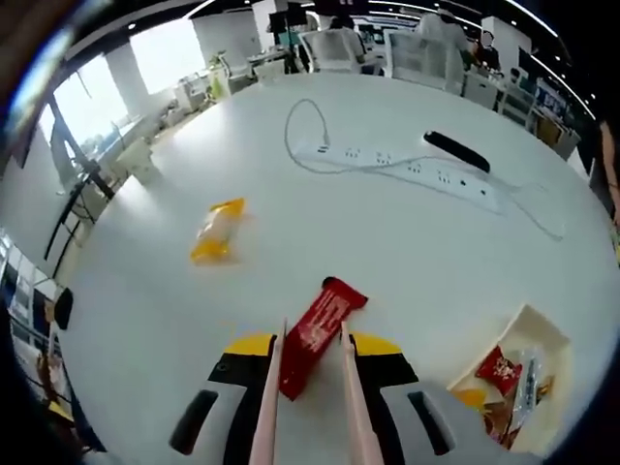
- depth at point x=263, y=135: 13 in
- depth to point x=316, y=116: 14 in
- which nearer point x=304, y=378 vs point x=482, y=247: point x=304, y=378
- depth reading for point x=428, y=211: 8 in
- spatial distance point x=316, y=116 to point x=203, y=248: 12 in
